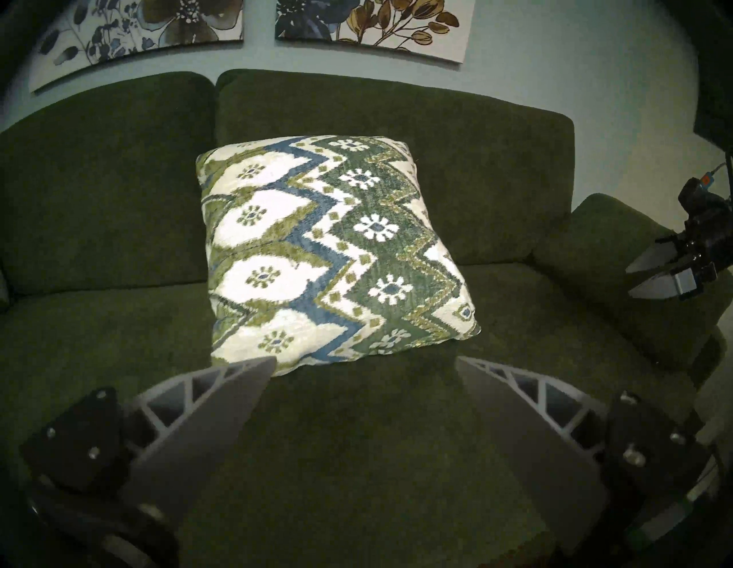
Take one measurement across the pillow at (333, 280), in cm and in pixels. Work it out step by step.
Actual span ≈ 34.8 cm
Edge pixels: (306, 136), (349, 360)
Span in pixels = √((349 − 306)² + (360 − 136)²) = 228 px
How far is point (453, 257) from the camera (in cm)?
72.8
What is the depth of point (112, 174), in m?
0.447
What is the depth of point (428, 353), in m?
0.461
